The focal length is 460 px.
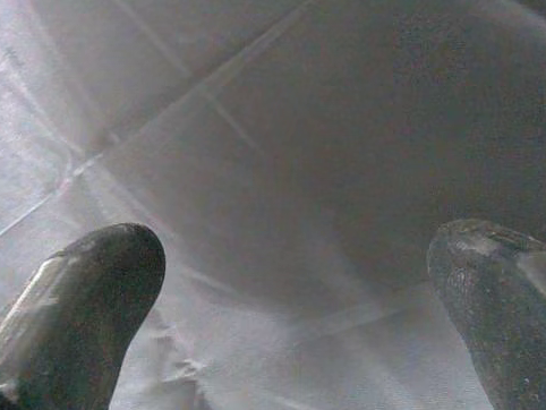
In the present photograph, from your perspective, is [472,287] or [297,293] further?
[297,293]

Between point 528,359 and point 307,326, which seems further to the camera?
point 307,326

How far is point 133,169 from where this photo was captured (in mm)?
170

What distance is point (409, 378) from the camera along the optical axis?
12.8 cm

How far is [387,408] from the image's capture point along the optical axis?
12.7 cm

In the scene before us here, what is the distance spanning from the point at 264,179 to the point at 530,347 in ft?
0.331

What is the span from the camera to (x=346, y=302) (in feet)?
0.458

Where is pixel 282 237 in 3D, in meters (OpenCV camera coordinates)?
(0.003, 0.010, 0.151)

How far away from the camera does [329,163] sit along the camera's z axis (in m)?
0.153

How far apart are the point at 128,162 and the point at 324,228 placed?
0.078 meters

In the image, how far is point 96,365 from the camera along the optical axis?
0.230ft

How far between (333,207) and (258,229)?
25mm

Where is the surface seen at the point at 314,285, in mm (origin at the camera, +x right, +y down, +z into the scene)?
(13, 25, 144)

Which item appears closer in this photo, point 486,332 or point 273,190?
point 486,332

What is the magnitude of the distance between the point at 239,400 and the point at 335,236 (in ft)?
0.192

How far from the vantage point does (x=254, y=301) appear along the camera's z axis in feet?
0.492

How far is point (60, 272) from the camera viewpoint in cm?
7.0

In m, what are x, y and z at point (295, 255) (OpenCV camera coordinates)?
(0.007, 0.016, 0.148)

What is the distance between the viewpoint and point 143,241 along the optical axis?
92 millimetres

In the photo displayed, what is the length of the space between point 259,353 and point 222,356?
0.040 ft
